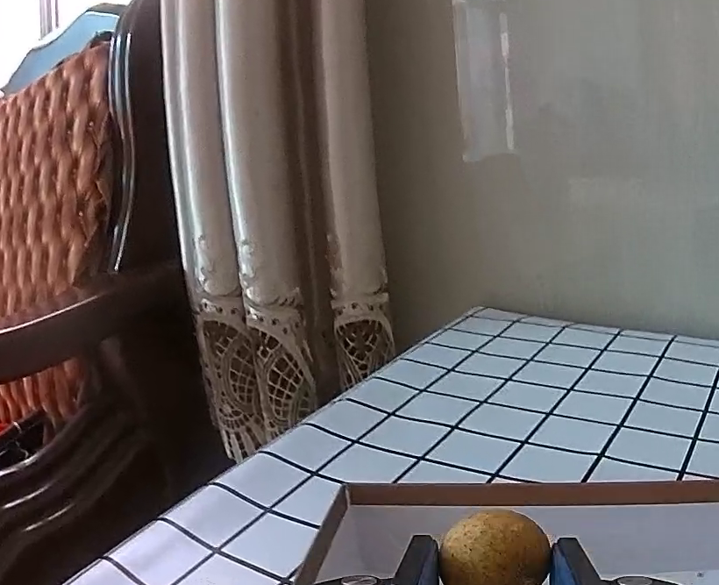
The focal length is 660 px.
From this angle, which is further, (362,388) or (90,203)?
(90,203)

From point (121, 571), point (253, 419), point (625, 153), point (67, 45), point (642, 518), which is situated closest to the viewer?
point (642, 518)

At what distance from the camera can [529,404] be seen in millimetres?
418

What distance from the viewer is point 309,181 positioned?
616mm

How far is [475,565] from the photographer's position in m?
0.13

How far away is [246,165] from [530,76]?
0.26 m

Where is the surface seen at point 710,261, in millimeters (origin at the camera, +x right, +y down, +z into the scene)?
(292, -34, 498)

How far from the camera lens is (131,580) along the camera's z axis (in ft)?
0.93

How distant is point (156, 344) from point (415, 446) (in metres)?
0.41

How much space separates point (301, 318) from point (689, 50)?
1.385 ft

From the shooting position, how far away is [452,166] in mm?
629

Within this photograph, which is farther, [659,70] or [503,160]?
[503,160]

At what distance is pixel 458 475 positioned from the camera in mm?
344

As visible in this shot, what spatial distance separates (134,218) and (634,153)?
1.683 feet

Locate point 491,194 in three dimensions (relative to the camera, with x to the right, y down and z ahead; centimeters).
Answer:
(12.2, -9.5, 61.3)

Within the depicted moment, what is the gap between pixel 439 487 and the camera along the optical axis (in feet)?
0.83

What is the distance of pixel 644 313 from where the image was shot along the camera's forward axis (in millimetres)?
544

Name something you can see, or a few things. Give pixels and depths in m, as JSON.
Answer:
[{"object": "yellow-brown fruit", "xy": [494, 559], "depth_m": 0.129}]
